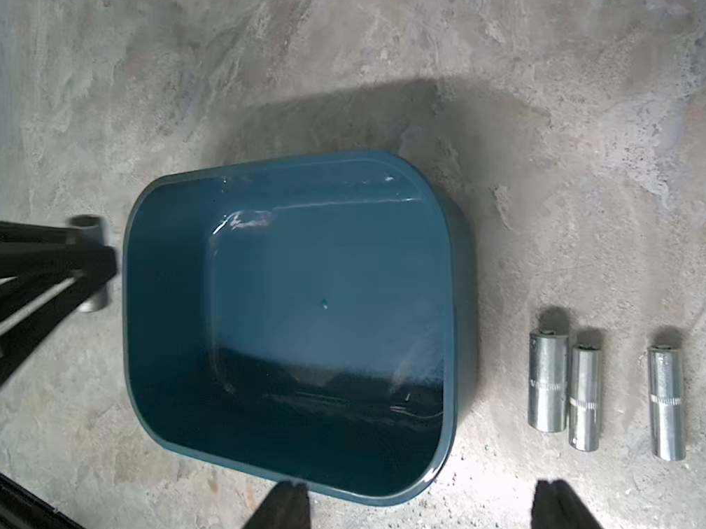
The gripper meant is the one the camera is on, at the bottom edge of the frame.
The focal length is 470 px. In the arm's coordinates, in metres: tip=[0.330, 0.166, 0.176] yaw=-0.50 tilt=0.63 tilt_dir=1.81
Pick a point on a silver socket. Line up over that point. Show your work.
Silver socket: pixel (548, 369)
Where the gripper would land: (554, 344)
Gap right in the picture ≈ -0.002 m
Gap up in the picture ≈ -0.013 m
Picture right, in the arm's axes = (cos(yaw), sin(yaw)) = (cos(-0.50), sin(-0.50)) = (0.878, -0.479)
Picture up, in the arm's axes = (-sin(yaw), cos(yaw)) = (0.479, 0.878)
Move = gap right × picture right + gap up × picture up = -0.002 × (0.878, -0.479) + (-0.013) × (0.479, 0.878) = (-0.008, -0.010) m
New position = tip + move = (0.330, 0.166) + (-0.008, -0.010) = (0.322, 0.156) m
Length of the move = √((-0.008)² + (-0.010)²) = 0.013 m
Lined up before the move (within 0.02 m)? 0.013 < 0.02, so yes
